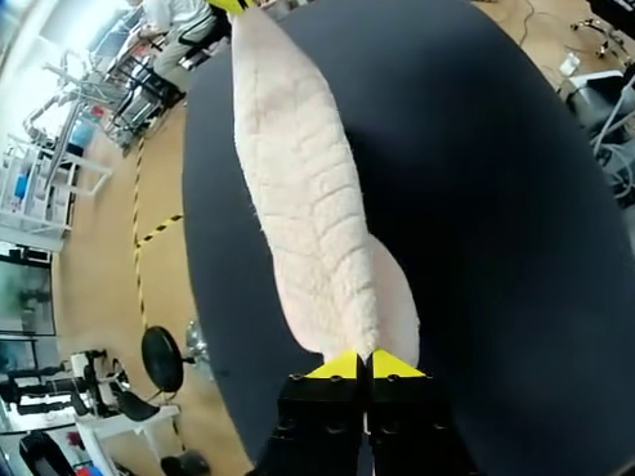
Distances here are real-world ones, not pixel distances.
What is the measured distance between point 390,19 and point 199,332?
1.565 metres

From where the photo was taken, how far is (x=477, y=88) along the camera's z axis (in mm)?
314

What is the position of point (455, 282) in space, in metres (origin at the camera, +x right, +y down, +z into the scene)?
(0.161, 0.053, 0.290)

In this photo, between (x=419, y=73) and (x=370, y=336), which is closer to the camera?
(x=370, y=336)

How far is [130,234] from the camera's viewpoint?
1.807m

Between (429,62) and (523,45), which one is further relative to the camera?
(523,45)

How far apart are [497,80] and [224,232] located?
50.2 cm

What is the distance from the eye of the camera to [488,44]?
31.5cm

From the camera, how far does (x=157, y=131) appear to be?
6.250 feet

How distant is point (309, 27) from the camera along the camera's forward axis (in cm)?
46.5

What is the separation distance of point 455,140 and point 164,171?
1974 mm

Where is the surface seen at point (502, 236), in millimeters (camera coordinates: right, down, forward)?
(223, -4, 275)

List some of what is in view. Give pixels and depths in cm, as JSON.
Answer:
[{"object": "towel", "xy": [313, 196], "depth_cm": 13.8}]

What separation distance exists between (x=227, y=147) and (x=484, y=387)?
0.554 m

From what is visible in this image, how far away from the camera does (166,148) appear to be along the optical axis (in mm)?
1787

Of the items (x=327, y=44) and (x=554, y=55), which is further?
(x=554, y=55)

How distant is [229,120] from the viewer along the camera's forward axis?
0.481 metres

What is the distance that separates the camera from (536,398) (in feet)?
0.712
